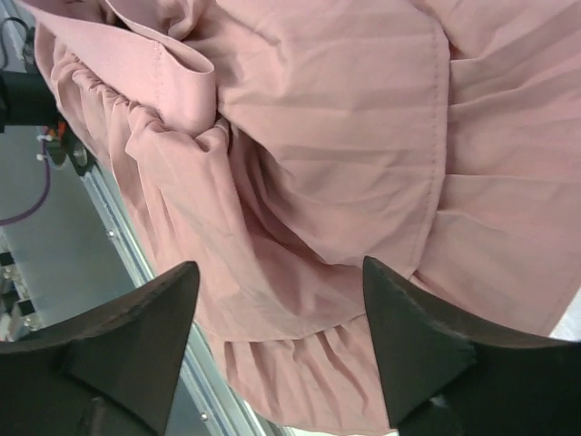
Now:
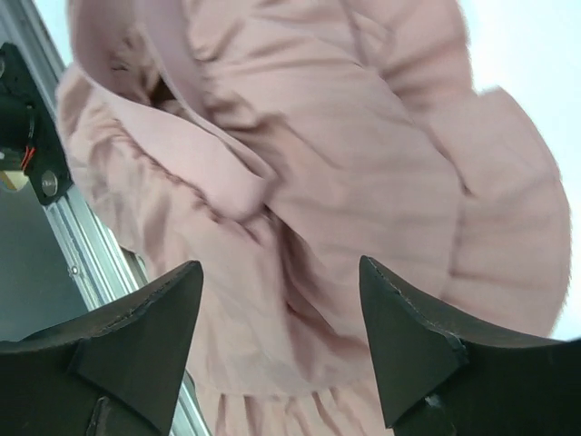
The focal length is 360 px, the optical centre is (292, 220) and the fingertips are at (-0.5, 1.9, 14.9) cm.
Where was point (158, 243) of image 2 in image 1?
[135, 184]
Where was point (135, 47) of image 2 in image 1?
out of view
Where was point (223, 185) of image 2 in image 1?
[173, 98]
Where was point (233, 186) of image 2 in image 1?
[181, 96]
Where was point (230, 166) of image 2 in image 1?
[174, 73]
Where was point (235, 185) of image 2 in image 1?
[183, 94]
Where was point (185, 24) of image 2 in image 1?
out of view
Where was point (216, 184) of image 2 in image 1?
[167, 99]
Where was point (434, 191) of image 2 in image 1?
[412, 60]
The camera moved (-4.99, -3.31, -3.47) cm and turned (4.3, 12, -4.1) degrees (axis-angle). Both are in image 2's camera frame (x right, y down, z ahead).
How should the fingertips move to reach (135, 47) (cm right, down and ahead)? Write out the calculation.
Match in image 1: out of view, so can't triangulate
Depth by eye ≈ 26.7 cm
Right of the camera ≈ -11.8 cm
Down from the camera ≈ -13.0 cm
From the fingertips = (right, down, depth) − fingertips = (-11.8, -13.0, 26.7) − (-0.5, 1.9, 14.9) = (-11.3, -14.9, 11.8) cm
Is that point where the fingertips would close? no
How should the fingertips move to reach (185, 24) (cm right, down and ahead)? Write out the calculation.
Match in image 1: out of view, so can't triangulate
Depth by eye ≈ 25.6 cm
Right of the camera ≈ -7.7 cm
Down from the camera ≈ -14.1 cm
From the fingertips = (right, down, depth) − fingertips = (-7.7, -14.1, 25.6) − (-0.5, 1.9, 14.9) = (-7.2, -16.0, 10.7) cm
Is that point where the fingertips would close? no
